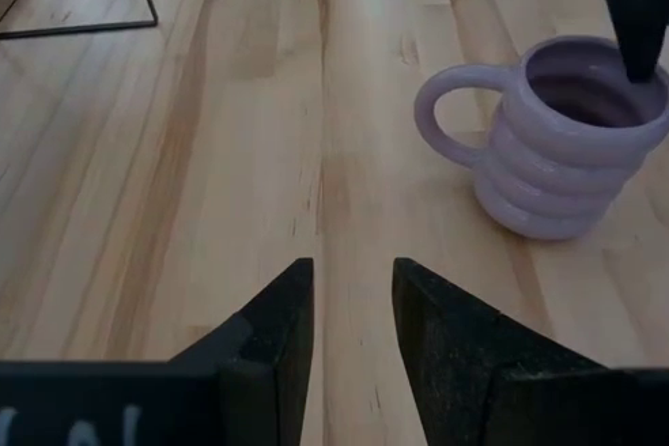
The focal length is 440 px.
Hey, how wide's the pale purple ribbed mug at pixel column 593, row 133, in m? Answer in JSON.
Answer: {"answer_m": 0.102}
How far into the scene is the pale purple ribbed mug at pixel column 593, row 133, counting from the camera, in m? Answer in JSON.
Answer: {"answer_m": 0.218}
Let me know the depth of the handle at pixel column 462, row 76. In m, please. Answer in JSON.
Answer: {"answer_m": 0.256}
